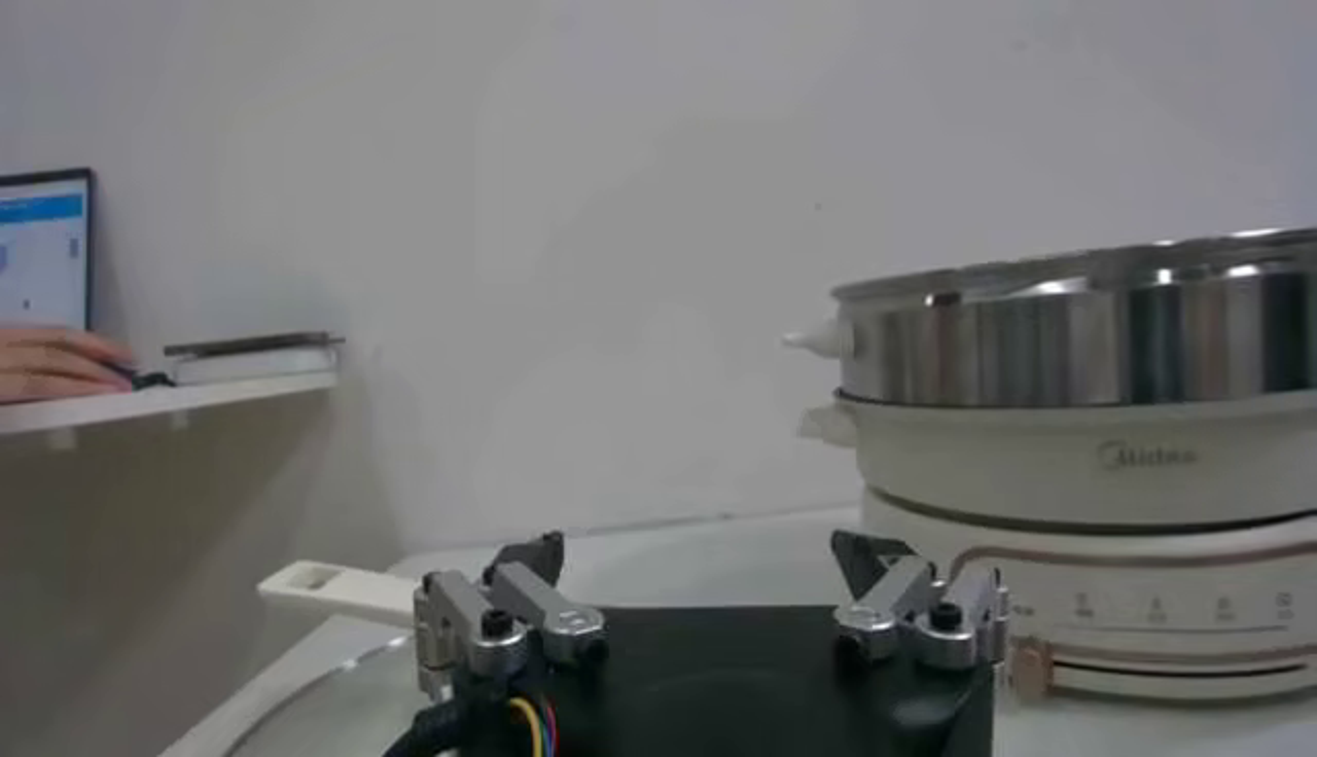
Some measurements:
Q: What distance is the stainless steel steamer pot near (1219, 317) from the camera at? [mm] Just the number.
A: 292
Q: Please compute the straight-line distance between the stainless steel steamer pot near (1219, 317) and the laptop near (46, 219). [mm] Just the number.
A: 1058
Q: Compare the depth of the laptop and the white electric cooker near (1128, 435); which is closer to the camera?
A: white electric cooker
